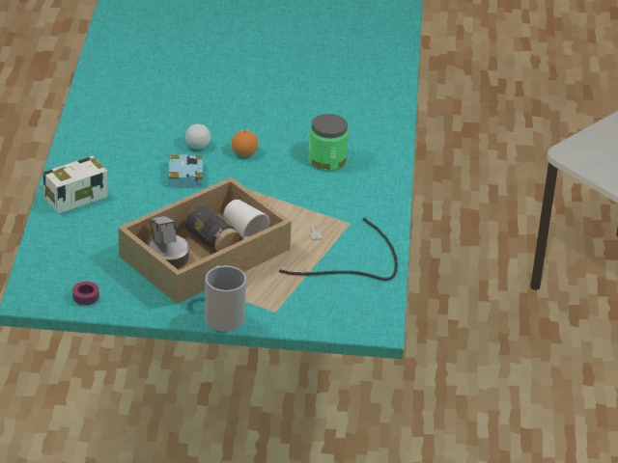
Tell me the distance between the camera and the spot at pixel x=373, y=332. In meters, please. Around 3.93 m.
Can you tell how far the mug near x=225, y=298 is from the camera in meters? Around 3.86 m.
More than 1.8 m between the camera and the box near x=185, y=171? Yes.
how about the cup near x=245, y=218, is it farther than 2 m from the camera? Yes.
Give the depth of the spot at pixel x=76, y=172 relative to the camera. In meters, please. Around 4.21 m.
